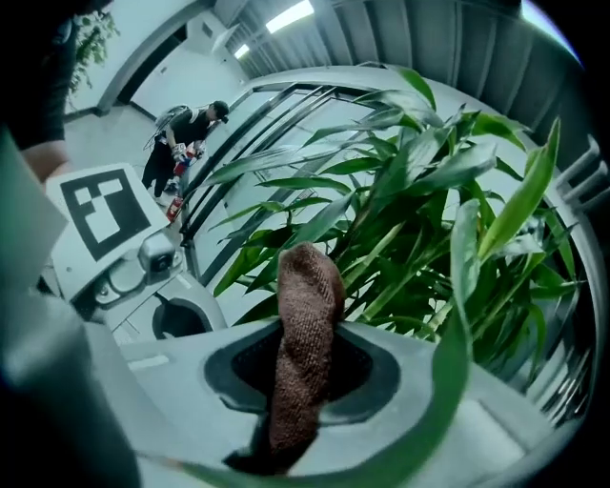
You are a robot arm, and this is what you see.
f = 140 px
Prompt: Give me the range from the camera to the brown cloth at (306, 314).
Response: 77 millimeters

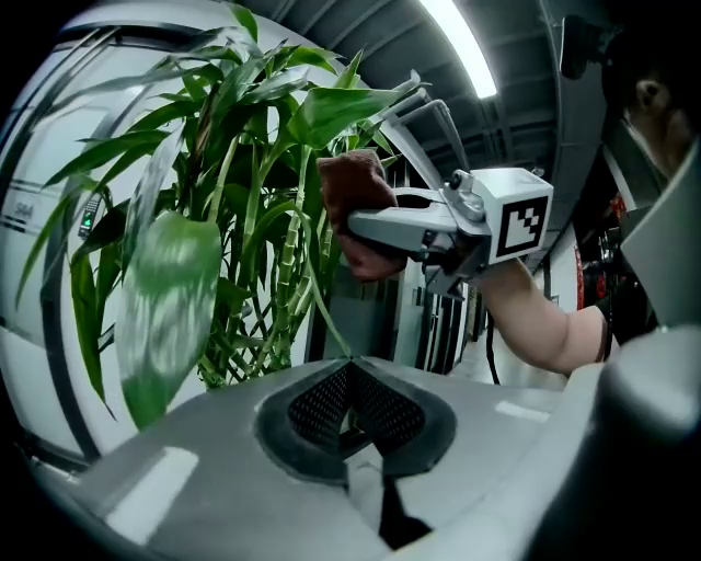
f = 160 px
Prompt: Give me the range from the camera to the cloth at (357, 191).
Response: 138 millimeters

